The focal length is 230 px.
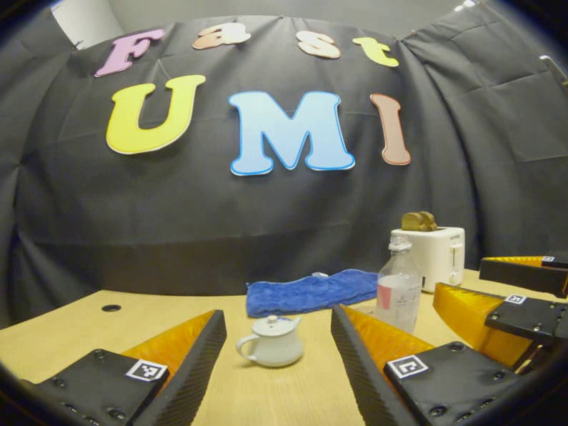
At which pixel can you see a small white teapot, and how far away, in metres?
(272, 341), 0.274 metres

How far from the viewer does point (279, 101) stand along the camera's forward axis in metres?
0.67

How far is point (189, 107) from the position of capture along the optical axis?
0.60 m

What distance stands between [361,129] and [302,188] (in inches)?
12.39

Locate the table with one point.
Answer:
(260,414)

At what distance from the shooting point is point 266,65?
26.65 inches

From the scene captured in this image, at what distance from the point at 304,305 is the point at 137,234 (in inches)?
19.91

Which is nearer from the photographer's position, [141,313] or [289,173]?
[141,313]

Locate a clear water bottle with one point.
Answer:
(399, 293)

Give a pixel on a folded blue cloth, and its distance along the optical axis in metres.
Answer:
[311,291], 0.549 metres

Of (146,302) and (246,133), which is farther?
(246,133)

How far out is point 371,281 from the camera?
54.7cm

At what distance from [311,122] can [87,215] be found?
796mm

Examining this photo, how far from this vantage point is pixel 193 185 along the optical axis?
23.80 inches

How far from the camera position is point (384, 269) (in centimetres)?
28.1

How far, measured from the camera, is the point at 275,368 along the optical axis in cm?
27.2

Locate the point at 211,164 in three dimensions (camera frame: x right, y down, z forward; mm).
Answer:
(-206, -160, 619)

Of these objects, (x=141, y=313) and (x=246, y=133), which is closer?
(x=141, y=313)

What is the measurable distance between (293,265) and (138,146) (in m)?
0.62

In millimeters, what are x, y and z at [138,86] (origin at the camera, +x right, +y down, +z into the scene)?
(-518, -519, 578)

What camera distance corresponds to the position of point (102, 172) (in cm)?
54.3
